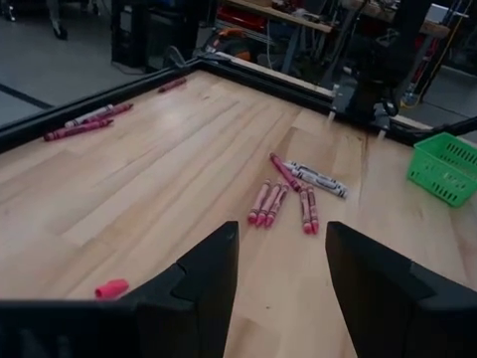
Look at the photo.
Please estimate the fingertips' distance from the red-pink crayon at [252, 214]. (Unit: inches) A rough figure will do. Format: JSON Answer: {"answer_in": 10}
